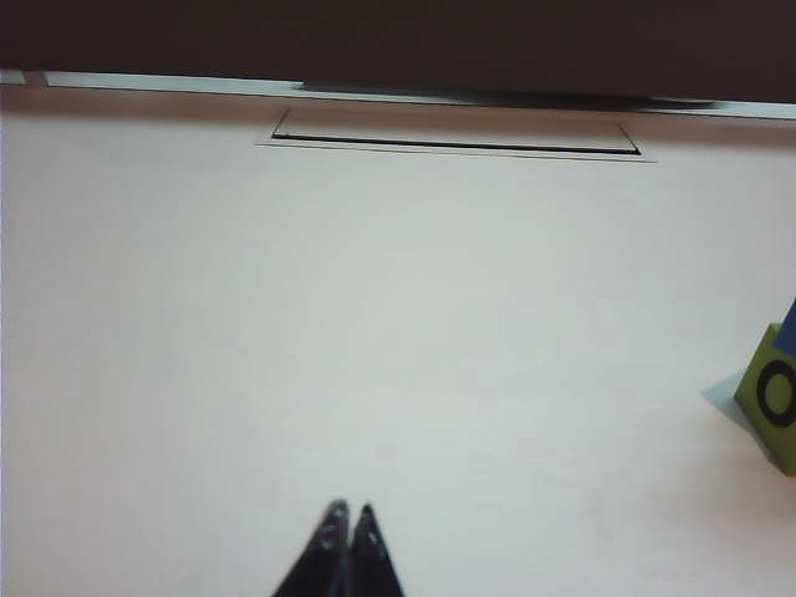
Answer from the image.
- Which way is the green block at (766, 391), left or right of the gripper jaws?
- right
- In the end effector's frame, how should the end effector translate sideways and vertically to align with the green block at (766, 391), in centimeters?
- 17.9 centimetres to the right; 9.1 centimetres down
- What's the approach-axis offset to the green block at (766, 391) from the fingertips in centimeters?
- around 15.4 centimetres
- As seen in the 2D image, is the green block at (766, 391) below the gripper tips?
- no
